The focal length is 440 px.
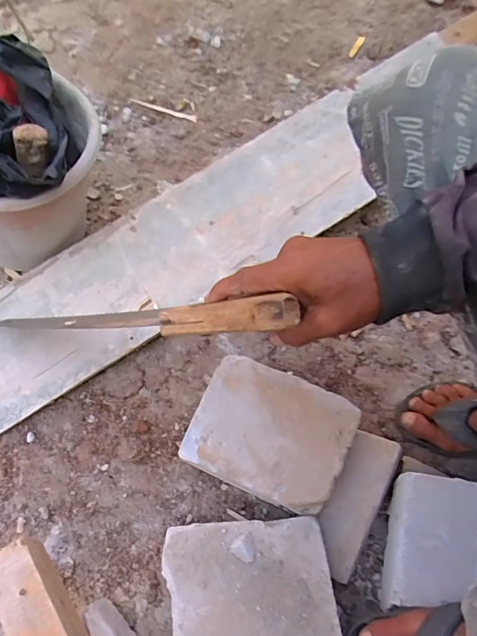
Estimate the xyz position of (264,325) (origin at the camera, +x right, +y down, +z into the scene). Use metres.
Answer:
(0.016, 0.011, 0.343)

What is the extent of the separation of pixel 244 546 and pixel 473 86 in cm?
48.2

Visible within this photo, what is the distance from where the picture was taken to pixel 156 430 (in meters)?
0.641

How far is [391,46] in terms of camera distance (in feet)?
3.683

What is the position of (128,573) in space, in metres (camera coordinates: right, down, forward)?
(-0.154, 0.358, 0.538)

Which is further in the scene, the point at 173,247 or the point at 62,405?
the point at 173,247

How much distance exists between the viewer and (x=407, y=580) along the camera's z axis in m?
0.494

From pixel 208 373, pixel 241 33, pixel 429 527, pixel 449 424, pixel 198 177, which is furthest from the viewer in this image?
pixel 241 33

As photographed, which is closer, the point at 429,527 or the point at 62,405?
the point at 429,527

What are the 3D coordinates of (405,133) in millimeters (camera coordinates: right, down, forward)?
(125, -138, 402)

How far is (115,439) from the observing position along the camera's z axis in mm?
625

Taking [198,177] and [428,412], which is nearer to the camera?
[428,412]

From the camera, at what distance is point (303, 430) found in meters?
0.560

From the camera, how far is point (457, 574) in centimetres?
49.8

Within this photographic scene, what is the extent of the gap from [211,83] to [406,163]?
0.758m

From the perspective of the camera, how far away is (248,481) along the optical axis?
0.530m

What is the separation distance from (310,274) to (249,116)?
0.747m

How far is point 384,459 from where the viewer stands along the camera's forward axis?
59.8cm

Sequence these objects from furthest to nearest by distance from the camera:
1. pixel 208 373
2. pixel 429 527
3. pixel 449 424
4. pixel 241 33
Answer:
pixel 241 33
pixel 208 373
pixel 449 424
pixel 429 527

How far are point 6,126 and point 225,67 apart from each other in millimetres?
642

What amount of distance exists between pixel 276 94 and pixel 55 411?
0.804 meters

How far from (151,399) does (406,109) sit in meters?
0.468

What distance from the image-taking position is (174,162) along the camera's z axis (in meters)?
0.898
